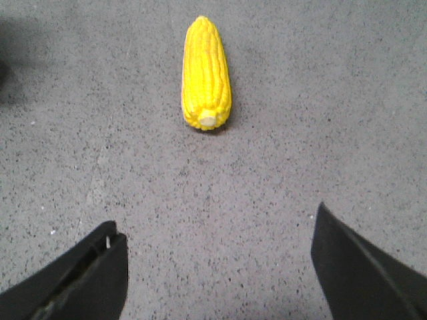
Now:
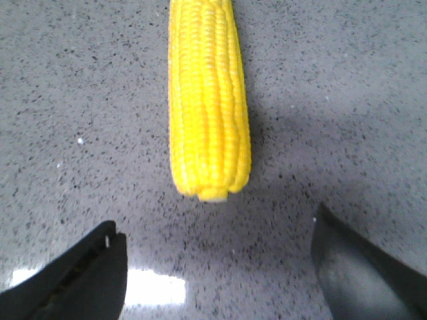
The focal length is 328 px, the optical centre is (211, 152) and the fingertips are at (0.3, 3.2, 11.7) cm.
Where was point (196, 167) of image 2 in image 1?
[197, 94]
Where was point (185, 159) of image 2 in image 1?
[190, 91]
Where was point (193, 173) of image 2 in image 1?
[195, 98]
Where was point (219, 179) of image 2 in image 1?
[210, 99]
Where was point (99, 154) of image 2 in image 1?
[136, 114]
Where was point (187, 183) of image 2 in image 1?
[191, 106]
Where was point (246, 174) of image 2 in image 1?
[228, 101]
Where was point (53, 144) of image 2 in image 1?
[107, 109]
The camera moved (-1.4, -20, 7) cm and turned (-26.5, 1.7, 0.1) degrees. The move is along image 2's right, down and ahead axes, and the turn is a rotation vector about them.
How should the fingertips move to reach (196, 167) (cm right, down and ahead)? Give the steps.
Match in image 1: (197, 94)
Lens distortion: small
With the camera's turn undone = (197, 94) rotated by (26.5, -1.7, -0.1) degrees = (182, -91)
Disparity in y = -91 - 167 = -258 px
Pixels from centre = -91 - 152 = -243 px
Depth = (focal length · move down - pixels from centre · move ahead) / disparity = (328 · (-20) - (-243) · 7) / (-258) = (-6560 - (-1701)) / (-258) = -4859 / (-258) = 18.8 cm
Right of the camera = (x - centre x) · depth / focal length = (196 - 211) · 18.8 / 328 = -0.9 cm
Down from the camera = (y - centre y) · depth / focal length = (167 - 152) · 18.8 / 328 = 0.9 cm
Offset = (right, down, depth) - fingertips = (-0.9, 0.9, 18.8) - (0.3, 3.2, 11.7) = (-1.2, -2.3, 7.1) cm
Between the fingers? no
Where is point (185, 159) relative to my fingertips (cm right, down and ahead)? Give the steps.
Match in image 1: (190, 91)
Lens distortion: small
With the camera's turn undone = (190, 91) rotated by (26.5, -1.7, -0.1) degrees = (174, -96)
Disparity in y = -96 - 159 = -255 px
Pixels from centre = -96 - 152 = -248 px
Depth = (focal length · move down - pixels from centre · move ahead) / disparity = (328 · (-20) - (-248) · 7) / (-255) = (-6560 - (-1736)) / (-255) = -4824 / (-255) = 18.9 cm
Right of the camera = (x - centre x) · depth / focal length = (185 - 211) · 18.9 / 328 = -1.5 cm
Down from the camera = (y - centre y) · depth / focal length = (159 - 152) · 18.9 / 328 = 0.4 cm
Offset = (right, down, depth) - fingertips = (-1.5, 0.4, 18.9) - (0.3, 3.2, 11.7) = (-1.8, -2.8, 7.2) cm
Between the fingers? no
